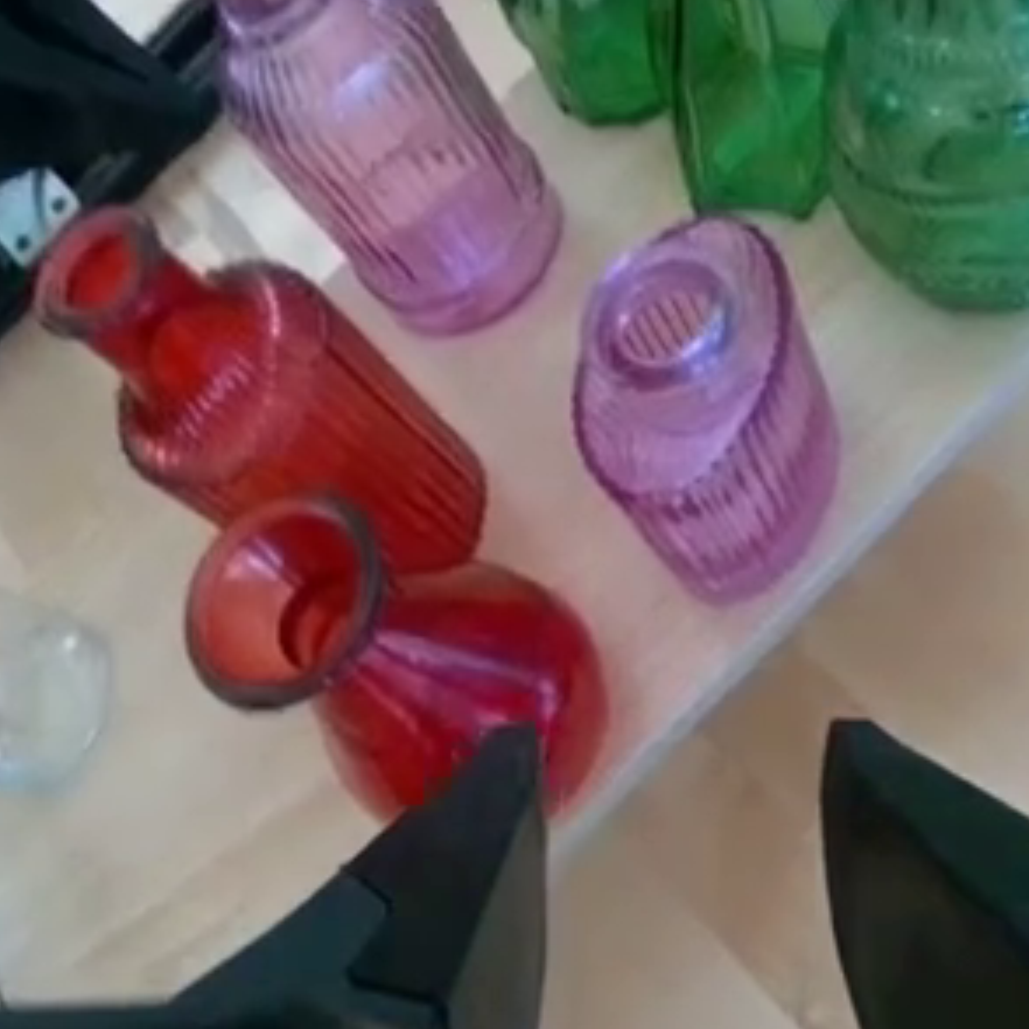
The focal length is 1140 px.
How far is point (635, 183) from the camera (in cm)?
34.5
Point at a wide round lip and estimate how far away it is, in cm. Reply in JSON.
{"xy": [239, 694], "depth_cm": 20.5}
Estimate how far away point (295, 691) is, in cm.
20.4
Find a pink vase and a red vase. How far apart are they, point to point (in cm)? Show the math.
Pink vase: at (698, 397), depth ≈ 22.6 cm
Red vase: at (271, 414), depth ≈ 24.3 cm
Gap across the image ≈ 8.9 cm
Depth gap = 24.3 - 22.6 = 1.7 cm
Total distance = sqrt(gap across the image^2 + depth gap^2) = sqrt(8.9^2 + 1.7^2) = 9.1 cm
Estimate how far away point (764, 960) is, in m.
0.40
